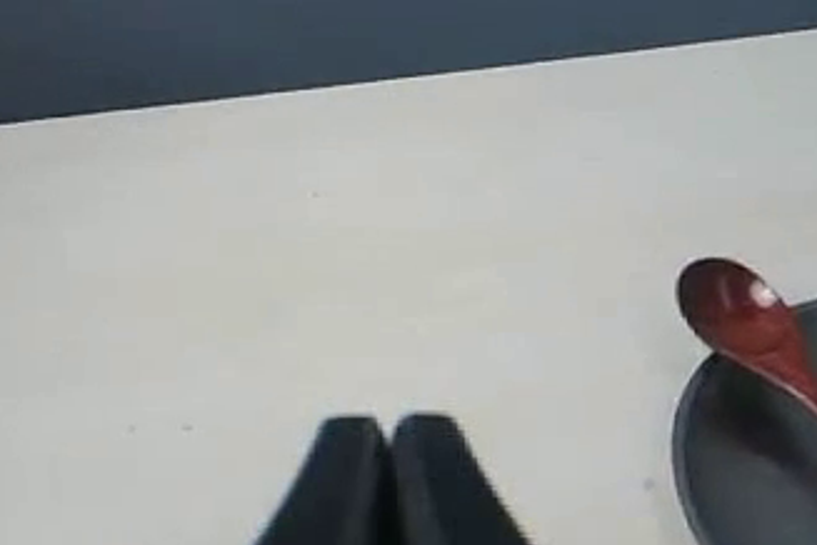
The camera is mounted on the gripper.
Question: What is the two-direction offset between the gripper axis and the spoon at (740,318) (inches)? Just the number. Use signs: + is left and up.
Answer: [-5.6, -5.8]

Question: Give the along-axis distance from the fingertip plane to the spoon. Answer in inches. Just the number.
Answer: 13.0

